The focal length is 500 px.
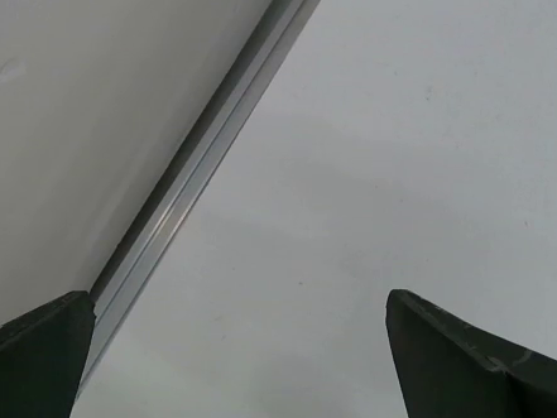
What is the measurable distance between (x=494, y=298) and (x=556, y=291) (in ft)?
0.085

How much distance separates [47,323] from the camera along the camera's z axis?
11.6 centimetres

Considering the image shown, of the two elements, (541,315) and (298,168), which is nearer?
(541,315)

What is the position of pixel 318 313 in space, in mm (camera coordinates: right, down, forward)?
(21, 54, 251)

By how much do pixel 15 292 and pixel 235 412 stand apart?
0.179 meters

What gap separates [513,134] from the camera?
268 mm

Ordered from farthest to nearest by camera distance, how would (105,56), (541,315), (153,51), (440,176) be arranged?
(153,51) → (105,56) → (440,176) → (541,315)

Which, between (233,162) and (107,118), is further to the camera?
(107,118)

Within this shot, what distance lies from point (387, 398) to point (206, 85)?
0.293 meters

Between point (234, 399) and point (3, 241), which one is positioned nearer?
point (234, 399)

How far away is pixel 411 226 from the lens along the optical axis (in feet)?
0.851

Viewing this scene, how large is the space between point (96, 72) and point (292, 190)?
0.504ft

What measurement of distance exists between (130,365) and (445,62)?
0.254 meters

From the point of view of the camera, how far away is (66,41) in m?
0.301

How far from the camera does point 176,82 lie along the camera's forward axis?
39.3cm

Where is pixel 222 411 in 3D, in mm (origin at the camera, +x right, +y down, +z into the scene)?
(-28, 102, 241)

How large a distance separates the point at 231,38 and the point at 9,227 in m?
0.240

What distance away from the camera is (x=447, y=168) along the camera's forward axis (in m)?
0.269

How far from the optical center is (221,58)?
0.425m

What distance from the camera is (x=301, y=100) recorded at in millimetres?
324

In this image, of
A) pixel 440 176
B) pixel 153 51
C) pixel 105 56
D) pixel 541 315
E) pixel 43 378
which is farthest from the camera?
pixel 153 51

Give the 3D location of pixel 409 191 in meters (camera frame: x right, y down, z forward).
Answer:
(0.070, -0.009, 0.269)

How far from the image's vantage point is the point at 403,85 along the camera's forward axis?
1.001ft
